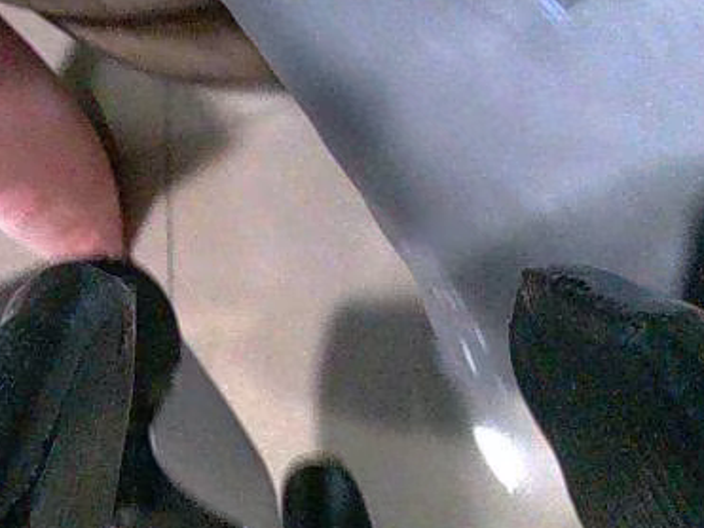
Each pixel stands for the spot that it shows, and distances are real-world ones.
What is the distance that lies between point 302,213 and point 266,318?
0.10 metres

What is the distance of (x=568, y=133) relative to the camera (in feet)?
1.09

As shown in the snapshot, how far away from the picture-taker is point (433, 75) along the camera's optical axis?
1.051 ft

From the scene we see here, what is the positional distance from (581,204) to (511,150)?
4.5 centimetres

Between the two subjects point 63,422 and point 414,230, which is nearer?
point 63,422

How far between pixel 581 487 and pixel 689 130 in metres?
0.29

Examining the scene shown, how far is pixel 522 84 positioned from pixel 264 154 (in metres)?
0.42

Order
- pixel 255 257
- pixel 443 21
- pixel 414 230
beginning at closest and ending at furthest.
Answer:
pixel 443 21 < pixel 414 230 < pixel 255 257

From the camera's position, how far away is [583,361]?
8.7cm

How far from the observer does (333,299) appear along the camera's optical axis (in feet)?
2.12

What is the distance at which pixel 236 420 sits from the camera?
1.556ft

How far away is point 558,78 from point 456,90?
0.132 ft

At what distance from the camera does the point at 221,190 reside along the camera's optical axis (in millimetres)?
719

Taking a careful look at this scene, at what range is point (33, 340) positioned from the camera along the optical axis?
0.07 meters

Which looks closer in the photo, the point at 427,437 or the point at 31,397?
the point at 31,397

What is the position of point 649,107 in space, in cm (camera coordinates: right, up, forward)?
(12.0, 6.4, 32.6)

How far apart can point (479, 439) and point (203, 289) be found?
0.28m

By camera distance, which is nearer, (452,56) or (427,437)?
(452,56)

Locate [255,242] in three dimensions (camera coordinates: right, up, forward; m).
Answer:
(-0.088, 0.019, 0.689)

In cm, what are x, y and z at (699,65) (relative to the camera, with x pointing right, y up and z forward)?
(13.7, 7.9, 31.9)

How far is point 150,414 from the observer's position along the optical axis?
37.2 cm

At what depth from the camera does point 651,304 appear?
84mm

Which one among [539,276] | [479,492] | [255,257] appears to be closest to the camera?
[539,276]
